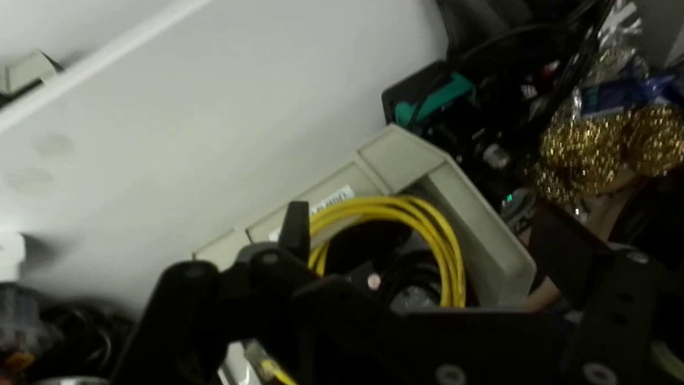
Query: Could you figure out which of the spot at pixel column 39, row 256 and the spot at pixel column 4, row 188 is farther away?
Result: spot at pixel column 39, row 256
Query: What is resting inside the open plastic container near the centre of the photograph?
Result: Looped cable
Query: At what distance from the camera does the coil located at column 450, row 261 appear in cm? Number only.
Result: 29.8
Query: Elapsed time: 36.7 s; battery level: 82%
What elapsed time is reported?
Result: The reported elapsed time is 36.7 s.
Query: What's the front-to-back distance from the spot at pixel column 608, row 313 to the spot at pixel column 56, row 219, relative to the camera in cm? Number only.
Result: 21.4
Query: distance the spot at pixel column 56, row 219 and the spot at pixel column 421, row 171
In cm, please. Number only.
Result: 27.2
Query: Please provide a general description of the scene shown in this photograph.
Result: The photograph shows a cluttered area beside a pale, flat surface, with an open plastic container holding looped cable near the centre. Assorted dark items and shiny metallic mesh lie to the right, and more cluttered items are visible at the lower left. Dark parts of a gripper extend across the bottom of the view.
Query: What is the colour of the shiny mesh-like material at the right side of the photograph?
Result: Gold
